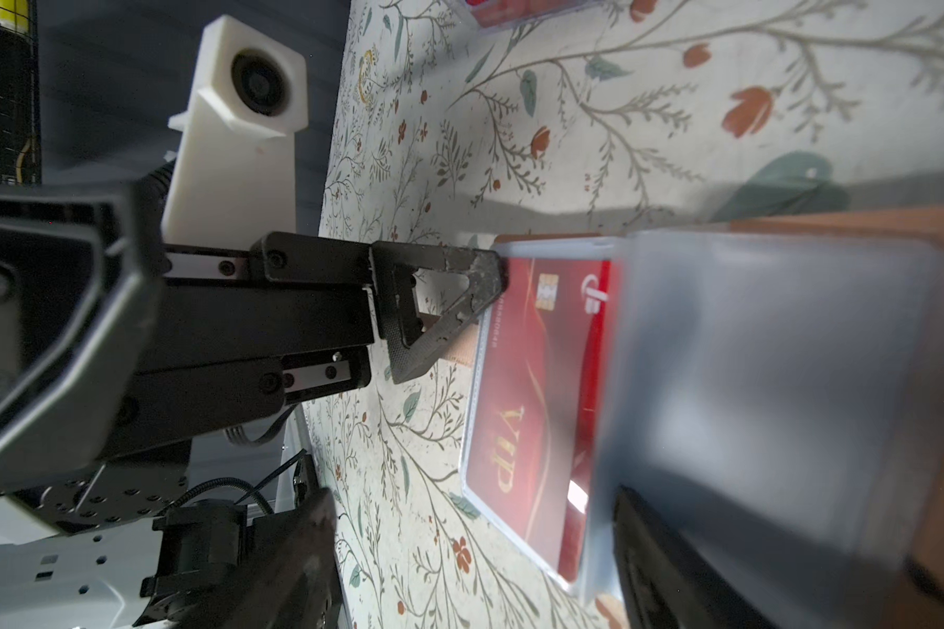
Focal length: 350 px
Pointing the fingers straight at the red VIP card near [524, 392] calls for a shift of 18mm to the right and 10mm up.
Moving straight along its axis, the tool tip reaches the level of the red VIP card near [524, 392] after 32mm.
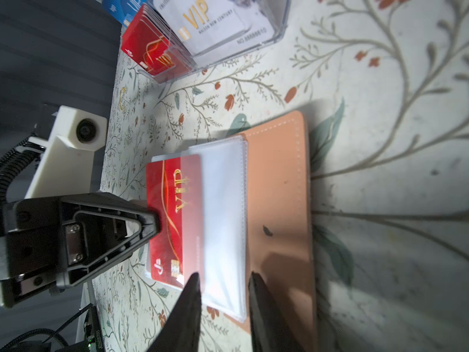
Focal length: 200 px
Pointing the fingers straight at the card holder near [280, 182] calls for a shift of 28mm to the right and 40mm up.
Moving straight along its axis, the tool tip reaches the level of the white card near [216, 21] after 96mm.
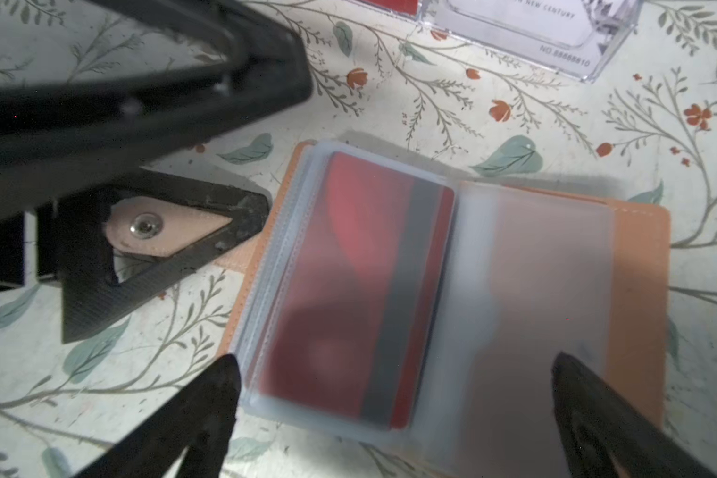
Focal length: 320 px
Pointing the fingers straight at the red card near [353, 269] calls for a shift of 15mm to the left and 9mm up.
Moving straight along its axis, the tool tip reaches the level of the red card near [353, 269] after 34mm.
